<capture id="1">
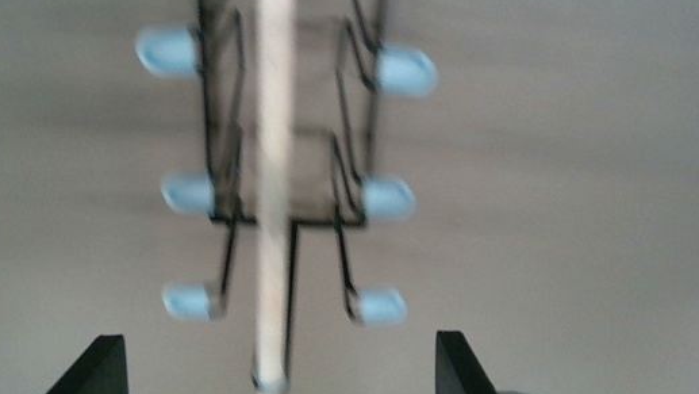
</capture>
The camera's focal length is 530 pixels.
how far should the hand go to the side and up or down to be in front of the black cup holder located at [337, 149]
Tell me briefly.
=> 2.6 centimetres to the right and 3.5 centimetres up, then it's aligned.
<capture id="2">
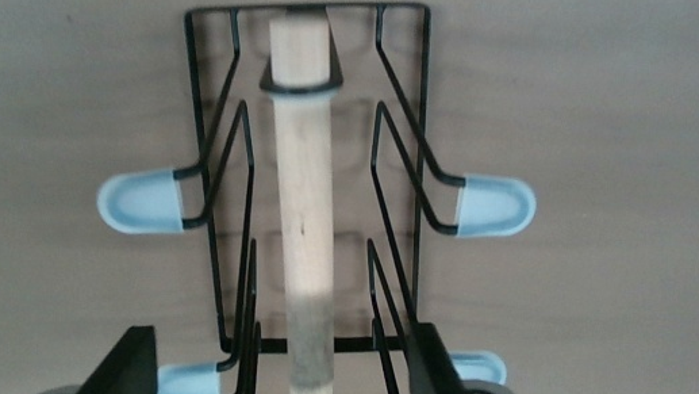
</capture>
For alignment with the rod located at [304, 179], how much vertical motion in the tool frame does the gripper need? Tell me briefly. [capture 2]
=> The rod located at [304, 179] is 5.7 centimetres up.
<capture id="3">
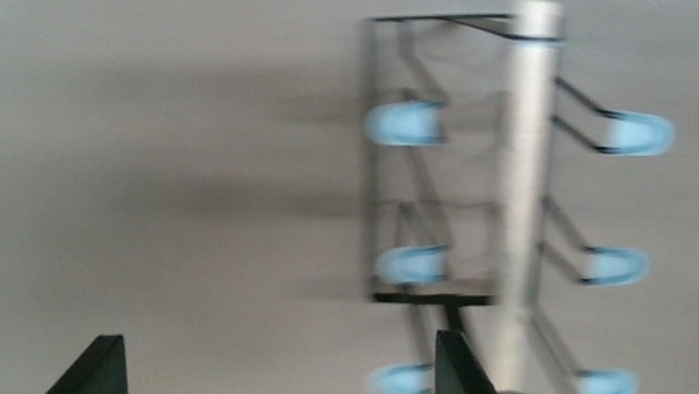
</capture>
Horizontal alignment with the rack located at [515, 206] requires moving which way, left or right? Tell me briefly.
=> I'm going with right.
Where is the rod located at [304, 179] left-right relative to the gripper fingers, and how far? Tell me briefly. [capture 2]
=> 0.8 centimetres to the right to line up with the rod located at [304, 179].
